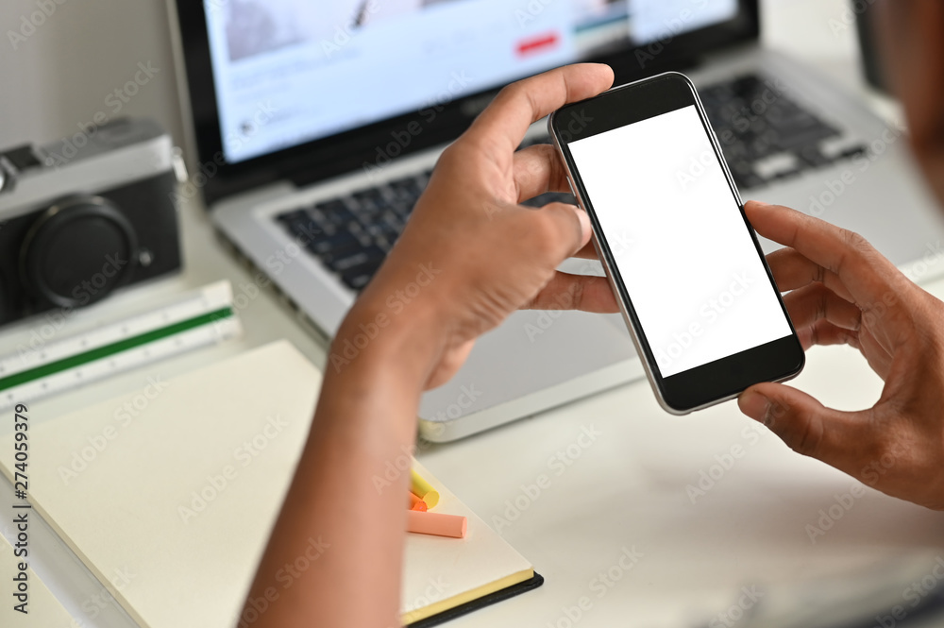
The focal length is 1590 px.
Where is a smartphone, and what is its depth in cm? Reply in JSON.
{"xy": [676, 242], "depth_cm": 62.8}
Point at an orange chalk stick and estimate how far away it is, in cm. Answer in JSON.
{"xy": [436, 524], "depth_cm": 61.1}
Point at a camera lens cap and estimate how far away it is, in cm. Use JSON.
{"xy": [78, 252], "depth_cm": 72.2}
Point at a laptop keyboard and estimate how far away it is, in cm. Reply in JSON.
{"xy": [724, 104], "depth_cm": 84.8}
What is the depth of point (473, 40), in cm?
82.1
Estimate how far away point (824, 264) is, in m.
0.63
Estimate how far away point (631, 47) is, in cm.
86.2
